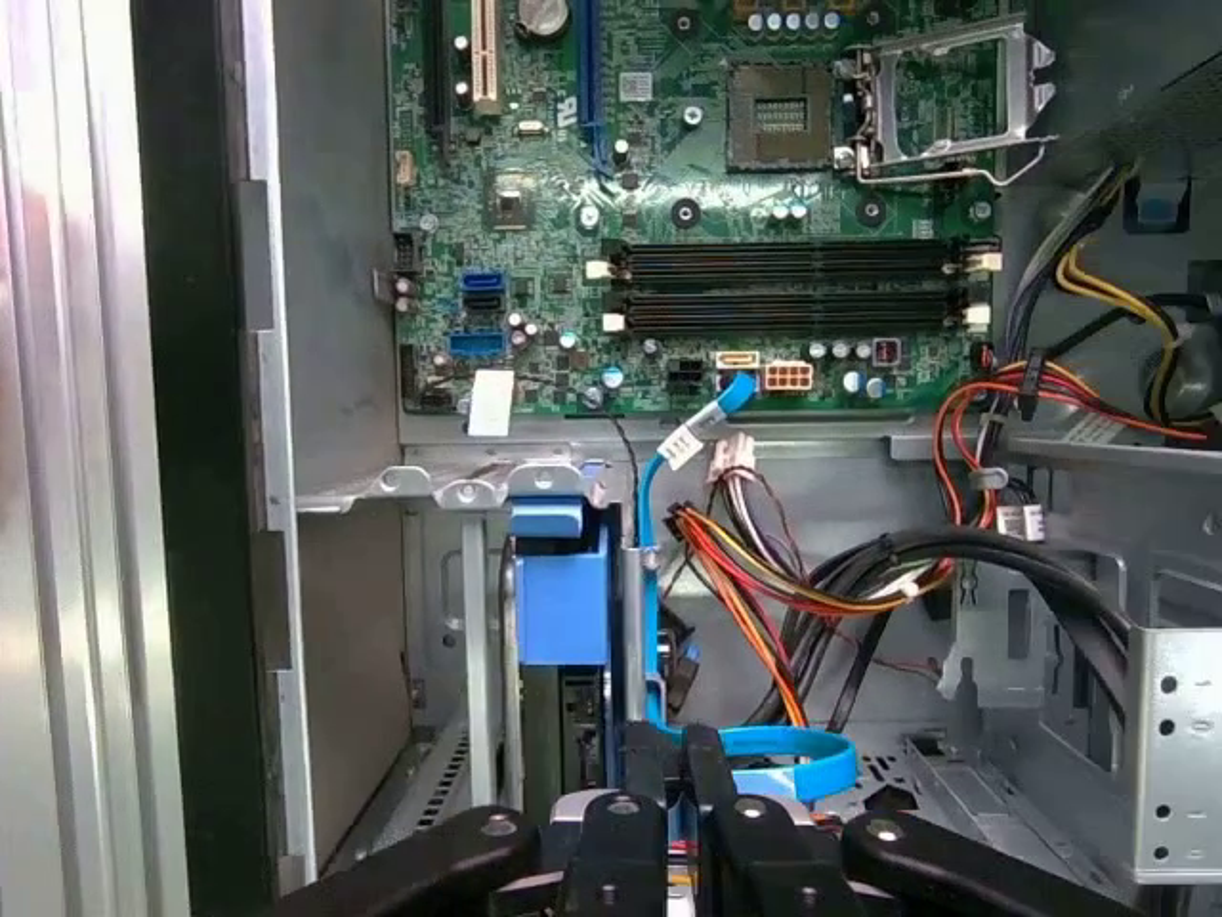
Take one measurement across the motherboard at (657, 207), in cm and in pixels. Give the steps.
True span ≈ 24.5 cm
Edge pixels: (392, 207), (995, 207)
Span in the image = 995 - 392 = 603 px
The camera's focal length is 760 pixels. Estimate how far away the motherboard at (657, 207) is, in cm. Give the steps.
Distance = focal length * true span / span in the image = 760 * 24.5 / 603 = 30.9 cm
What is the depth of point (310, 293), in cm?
23.9
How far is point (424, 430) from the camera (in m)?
0.33
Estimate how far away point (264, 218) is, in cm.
16.3
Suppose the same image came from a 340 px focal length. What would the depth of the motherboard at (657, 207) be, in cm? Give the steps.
Distance = focal length * true span / span in the image = 340 * 24.5 / 603 = 13.8 cm
